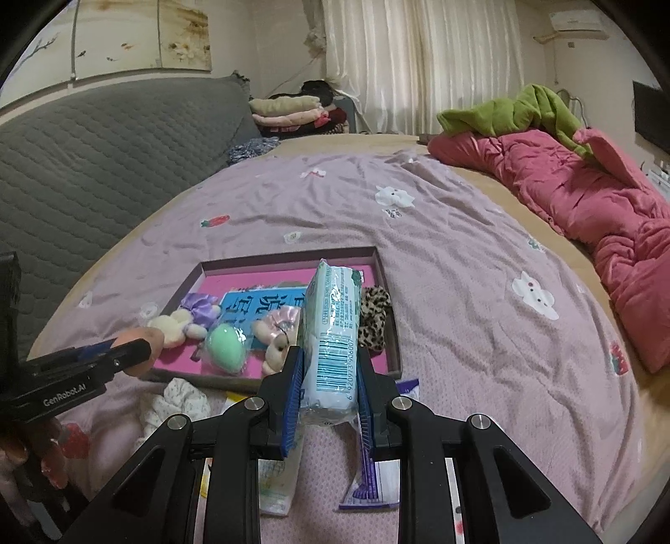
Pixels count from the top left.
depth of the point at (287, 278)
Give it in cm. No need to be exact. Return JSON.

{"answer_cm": 39}

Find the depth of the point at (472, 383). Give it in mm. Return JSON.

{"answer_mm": 222}

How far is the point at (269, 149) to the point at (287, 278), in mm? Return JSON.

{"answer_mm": 1231}

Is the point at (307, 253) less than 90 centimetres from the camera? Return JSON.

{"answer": true}

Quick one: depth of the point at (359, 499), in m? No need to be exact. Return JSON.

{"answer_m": 0.14}

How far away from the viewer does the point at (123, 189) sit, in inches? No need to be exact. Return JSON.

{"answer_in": 23}

